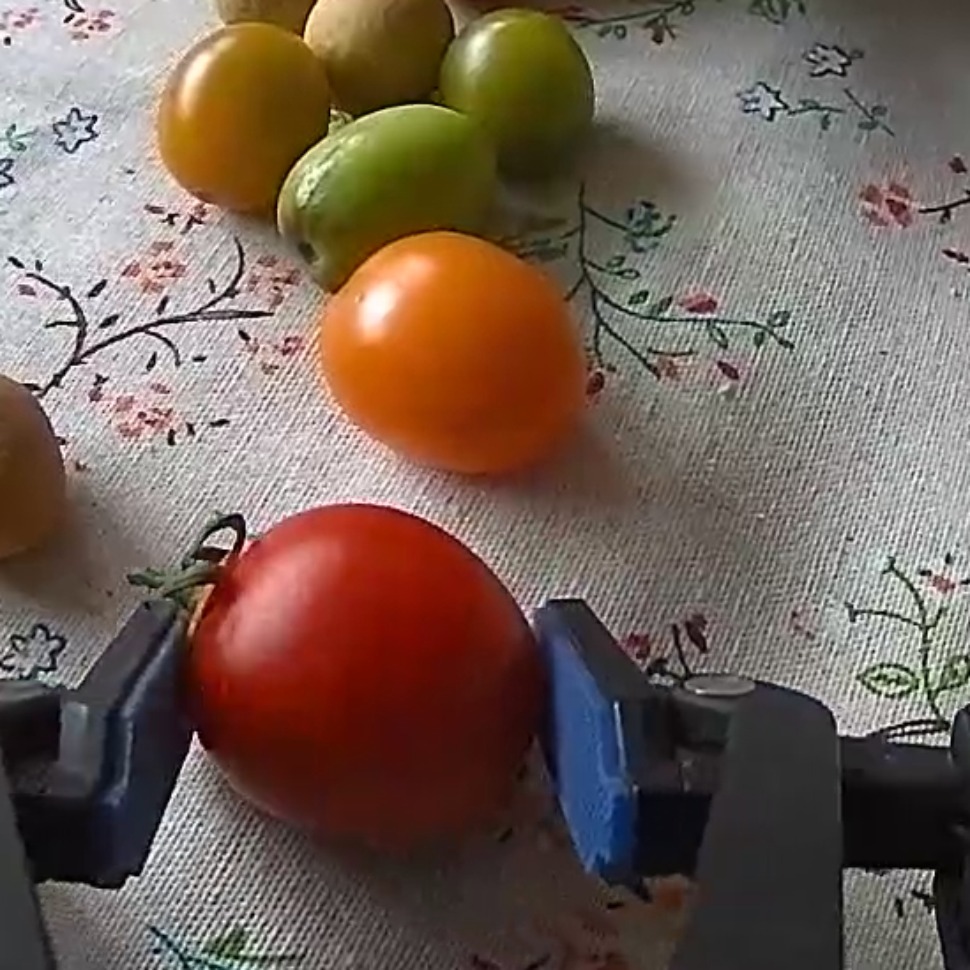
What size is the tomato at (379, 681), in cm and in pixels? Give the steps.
Real size ≈ 3.6 cm
Endpoints: (203, 600), (529, 750)
Size in pixels = √((529 - 203)² + (750 - 600)²) = 359 px
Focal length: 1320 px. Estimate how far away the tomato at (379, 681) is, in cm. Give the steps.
Depth = focal length · real size / size in pixels = 1320 · 3.6 / 359 = 13.2 cm
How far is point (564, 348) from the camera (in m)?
0.174
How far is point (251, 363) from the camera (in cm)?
20.4
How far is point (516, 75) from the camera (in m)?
0.209
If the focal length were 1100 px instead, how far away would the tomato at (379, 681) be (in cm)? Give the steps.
Depth = focal length · real size / size in pixels = 1100 · 3.6 / 359 = 11.0 cm
